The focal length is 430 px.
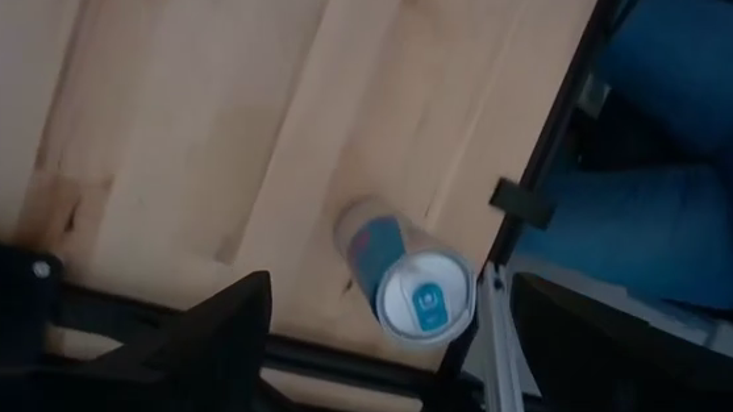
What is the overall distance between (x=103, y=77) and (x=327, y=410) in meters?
0.297

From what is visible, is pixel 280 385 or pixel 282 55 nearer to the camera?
pixel 282 55

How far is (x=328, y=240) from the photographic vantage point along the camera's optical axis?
12.88 inches

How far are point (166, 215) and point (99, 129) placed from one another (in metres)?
0.068

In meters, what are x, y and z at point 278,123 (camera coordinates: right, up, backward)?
(-0.062, 0.058, -0.301)

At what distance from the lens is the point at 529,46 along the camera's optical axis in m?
0.340

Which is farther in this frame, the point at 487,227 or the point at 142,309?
the point at 487,227

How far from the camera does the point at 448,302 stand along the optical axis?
0.210m

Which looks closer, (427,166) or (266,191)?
(266,191)

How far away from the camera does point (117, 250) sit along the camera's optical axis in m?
0.289

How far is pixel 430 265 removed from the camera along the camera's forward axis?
0.206 meters

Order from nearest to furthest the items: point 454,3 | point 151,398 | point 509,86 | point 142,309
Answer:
point 151,398 → point 142,309 → point 454,3 → point 509,86

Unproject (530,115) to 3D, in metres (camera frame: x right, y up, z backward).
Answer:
(0.135, 0.074, -0.353)

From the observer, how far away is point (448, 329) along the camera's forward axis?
8.37 inches

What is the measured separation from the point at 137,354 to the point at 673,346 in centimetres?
8.3

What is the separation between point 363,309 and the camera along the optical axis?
13.69 inches

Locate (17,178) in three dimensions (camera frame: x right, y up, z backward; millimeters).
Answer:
(-220, 17, -265)

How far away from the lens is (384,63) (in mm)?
312

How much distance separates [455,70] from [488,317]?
0.197m

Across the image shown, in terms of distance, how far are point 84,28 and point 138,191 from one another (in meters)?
0.104

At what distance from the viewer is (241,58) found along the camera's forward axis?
0.938 feet

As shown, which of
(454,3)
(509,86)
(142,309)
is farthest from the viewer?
(509,86)

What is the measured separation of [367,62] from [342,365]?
23.6 cm
